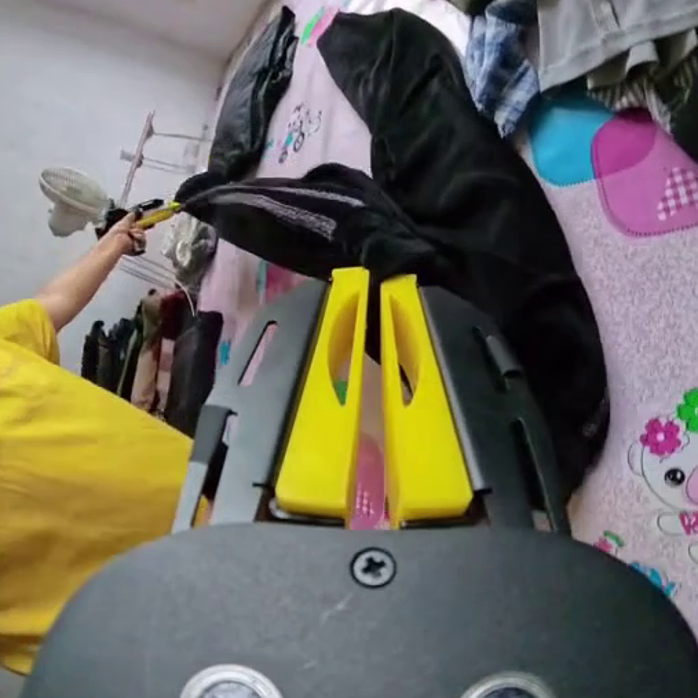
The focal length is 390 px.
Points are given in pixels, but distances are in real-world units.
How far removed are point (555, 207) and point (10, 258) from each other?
2182mm

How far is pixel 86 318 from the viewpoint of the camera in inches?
63.30

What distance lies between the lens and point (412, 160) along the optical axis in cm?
46.2

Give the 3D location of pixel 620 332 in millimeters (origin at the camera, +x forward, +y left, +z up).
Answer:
(274, -223, 4)

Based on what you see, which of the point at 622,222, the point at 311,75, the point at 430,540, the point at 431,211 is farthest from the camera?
the point at 311,75

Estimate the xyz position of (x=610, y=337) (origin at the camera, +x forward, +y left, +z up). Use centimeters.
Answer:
(28.0, -21.7, 0.0)

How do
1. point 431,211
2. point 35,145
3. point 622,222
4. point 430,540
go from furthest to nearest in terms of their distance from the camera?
point 35,145
point 431,211
point 622,222
point 430,540

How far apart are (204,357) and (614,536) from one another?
101.0cm

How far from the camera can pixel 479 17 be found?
0.361 meters

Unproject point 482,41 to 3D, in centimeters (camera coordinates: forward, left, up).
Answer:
(35.4, -16.7, 36.7)

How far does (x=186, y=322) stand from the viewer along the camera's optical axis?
4.173 ft

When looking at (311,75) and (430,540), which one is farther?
(311,75)

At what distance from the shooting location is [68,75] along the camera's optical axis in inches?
58.71

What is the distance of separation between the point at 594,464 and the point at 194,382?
3.270ft

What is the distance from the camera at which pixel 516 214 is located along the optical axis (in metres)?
0.334

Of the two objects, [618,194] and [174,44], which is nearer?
[618,194]

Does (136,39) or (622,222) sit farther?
(136,39)

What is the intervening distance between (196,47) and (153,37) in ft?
0.970

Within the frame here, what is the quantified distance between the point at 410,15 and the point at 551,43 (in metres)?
0.359

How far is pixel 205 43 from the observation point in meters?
1.761

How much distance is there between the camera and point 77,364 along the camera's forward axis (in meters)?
1.578

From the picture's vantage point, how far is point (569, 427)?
286 mm

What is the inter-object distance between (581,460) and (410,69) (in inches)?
22.67
